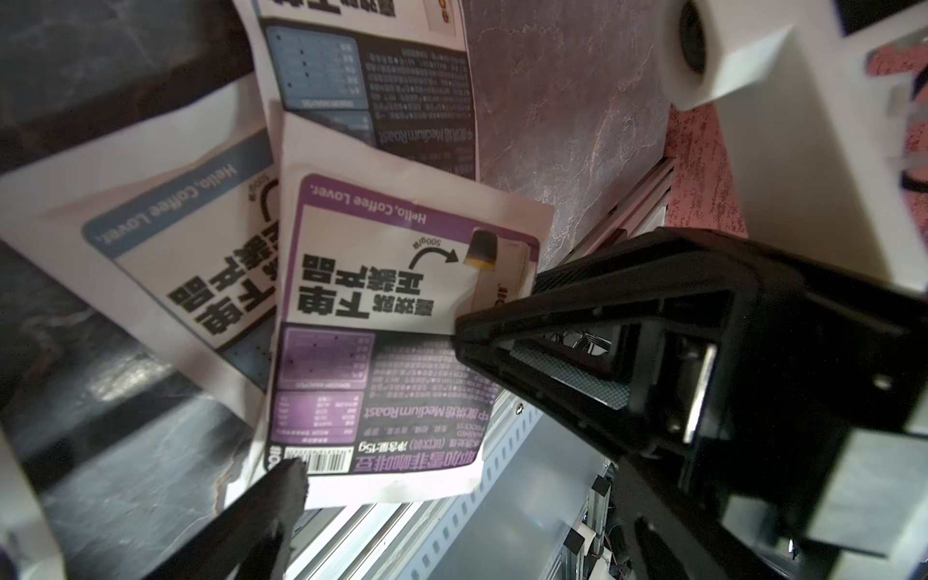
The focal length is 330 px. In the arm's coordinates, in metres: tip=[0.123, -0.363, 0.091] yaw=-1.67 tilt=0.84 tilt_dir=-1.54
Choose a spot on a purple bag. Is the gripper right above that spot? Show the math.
Purple bag: pixel (375, 327)
Spot straight below the gripper: (389, 413)
Gap right in the image ≈ 0.000 m
Gap up in the image ≈ 0.031 m
Image right, in the arm's axes = (cos(yaw), sin(yaw)) = (cos(-1.67), sin(-1.67)) = (-0.099, -0.995)
Image up, in the arm's axes = (-sin(yaw), cos(yaw)) = (0.995, -0.099)
Move = gap right · image right + gap up · image up = 0.000 · (-0.099, -0.995) + 0.031 · (0.995, -0.099) = (0.031, -0.003) m
Target = tip + move = (0.123, -0.363) + (0.031, -0.003) = (0.154, -0.366) m
Length of the move = √(0.031² + (-0.003)²) = 0.031 m
Lined up (within 0.02 m)? 0.031 ≥ 0.02, so no
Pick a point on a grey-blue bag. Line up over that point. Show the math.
Grey-blue bag: pixel (175, 240)
Spot straight below the gripper: (389, 413)
Gap right in the image ≈ -0.040 m
Gap up in the image ≈ 0.061 m
Image right, in the arm's axes = (cos(yaw), sin(yaw)) = (cos(-1.67), sin(-1.67)) = (-0.099, -0.995)
Image up, in the arm's axes = (-sin(yaw), cos(yaw)) = (0.995, -0.099)
Move = gap right · image right + gap up · image up = -0.040 · (-0.099, -0.995) + 0.061 · (0.995, -0.099) = (0.065, 0.034) m
Target = tip + move = (0.123, -0.363) + (0.065, 0.034) = (0.188, -0.329) m
Length of the move = √(0.065² + 0.034²) = 0.073 m
Lined up already (within 0.02 m)? 0.073 ≥ 0.02, so no
